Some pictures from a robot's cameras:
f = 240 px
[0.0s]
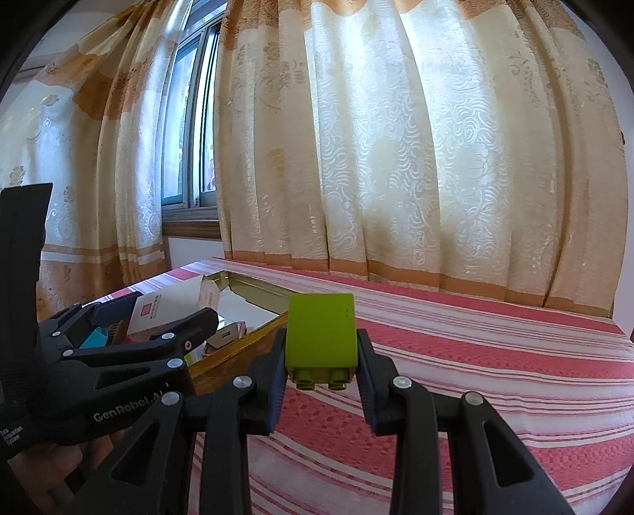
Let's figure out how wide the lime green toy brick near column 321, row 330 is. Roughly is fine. A grasp on the lime green toy brick near column 321, row 330 requires a jaw opening of about 3 cm.
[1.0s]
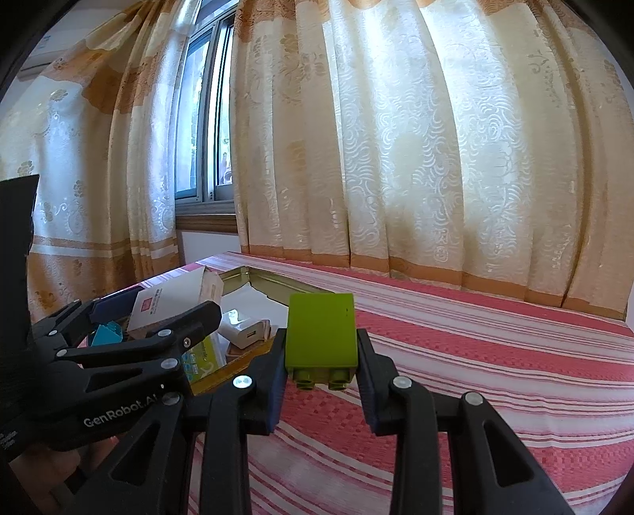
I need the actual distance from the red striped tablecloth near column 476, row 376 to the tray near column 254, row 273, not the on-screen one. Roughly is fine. The Euclidean distance from the red striped tablecloth near column 476, row 376 to the tray near column 254, row 273 measures 36 cm.
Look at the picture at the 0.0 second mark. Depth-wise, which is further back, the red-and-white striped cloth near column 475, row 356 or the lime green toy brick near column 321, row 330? For the red-and-white striped cloth near column 475, row 356 versus the lime green toy brick near column 321, row 330, the deeper object is the red-and-white striped cloth.
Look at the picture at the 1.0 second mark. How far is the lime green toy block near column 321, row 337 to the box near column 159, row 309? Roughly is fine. The real-world distance between the lime green toy block near column 321, row 337 and the box near column 159, row 309 is approximately 12 cm.
